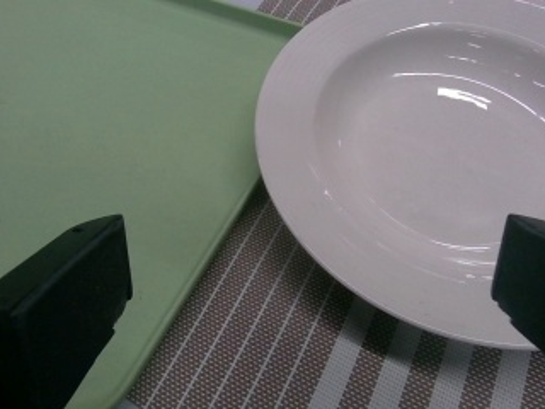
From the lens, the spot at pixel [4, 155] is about 231 mm away.
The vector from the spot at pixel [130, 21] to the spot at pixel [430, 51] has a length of 219 mm.
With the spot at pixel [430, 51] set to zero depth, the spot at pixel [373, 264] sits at -71 mm.
